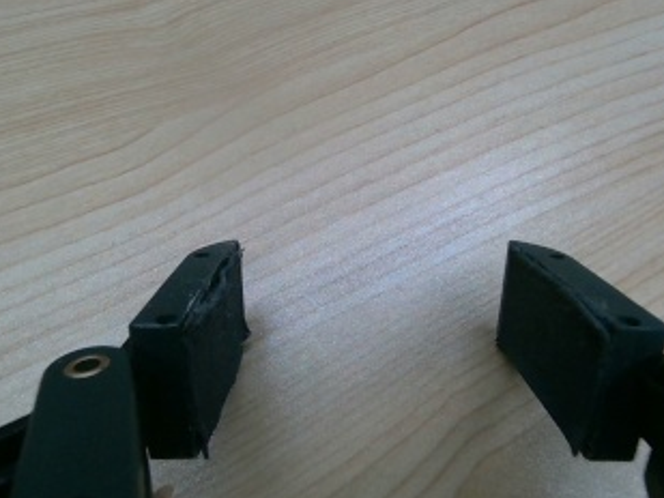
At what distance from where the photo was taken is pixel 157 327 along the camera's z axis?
6.5 centimetres

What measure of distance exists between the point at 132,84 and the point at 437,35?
104 mm

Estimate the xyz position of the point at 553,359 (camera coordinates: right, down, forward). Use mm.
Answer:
(36, 18, 75)

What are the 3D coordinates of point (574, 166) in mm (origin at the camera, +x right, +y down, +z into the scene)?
(69, -24, 133)

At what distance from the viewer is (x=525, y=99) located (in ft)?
0.482

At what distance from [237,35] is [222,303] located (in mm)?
118

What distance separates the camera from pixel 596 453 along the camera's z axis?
0.068 m

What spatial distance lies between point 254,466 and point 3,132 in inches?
4.88

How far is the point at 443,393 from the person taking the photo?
0.101 m

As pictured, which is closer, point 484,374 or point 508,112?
point 484,374

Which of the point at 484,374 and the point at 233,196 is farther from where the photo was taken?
the point at 233,196

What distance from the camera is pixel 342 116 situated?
14.3 cm

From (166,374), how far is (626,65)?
0.171m

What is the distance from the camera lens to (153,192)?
0.418 feet

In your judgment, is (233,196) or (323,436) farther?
(233,196)

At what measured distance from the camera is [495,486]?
92 mm

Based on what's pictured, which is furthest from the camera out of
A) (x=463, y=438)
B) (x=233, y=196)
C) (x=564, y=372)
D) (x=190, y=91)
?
(x=190, y=91)

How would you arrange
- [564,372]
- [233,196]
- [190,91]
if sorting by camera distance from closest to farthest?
[564,372] < [233,196] < [190,91]

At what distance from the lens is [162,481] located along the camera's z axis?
0.287 ft

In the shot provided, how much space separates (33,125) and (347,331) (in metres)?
0.115

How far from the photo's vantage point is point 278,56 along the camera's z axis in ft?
0.514

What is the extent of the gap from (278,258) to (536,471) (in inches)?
2.87

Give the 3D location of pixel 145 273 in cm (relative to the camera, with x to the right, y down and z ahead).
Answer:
(-4.6, 0.6, 11.5)
